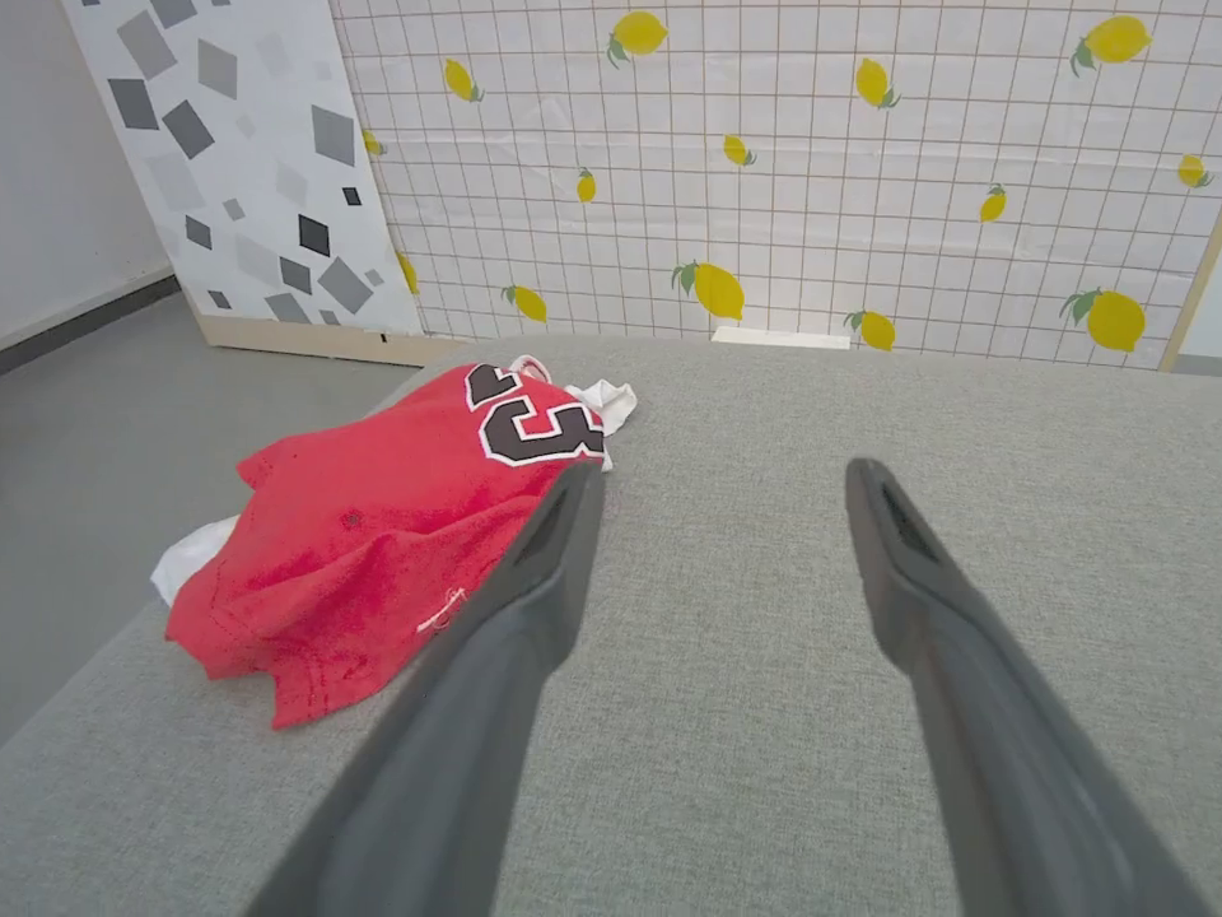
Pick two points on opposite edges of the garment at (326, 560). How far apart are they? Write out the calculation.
Actual size ~ 20.7 cm
Endpoints: (213, 678), (524, 357)
Apparent size = sqrt((524 - 213)**2 + (678 - 357)**2) = 447 px
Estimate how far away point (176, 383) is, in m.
1.199
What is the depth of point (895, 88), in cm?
78.5
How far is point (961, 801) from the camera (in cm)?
6.1
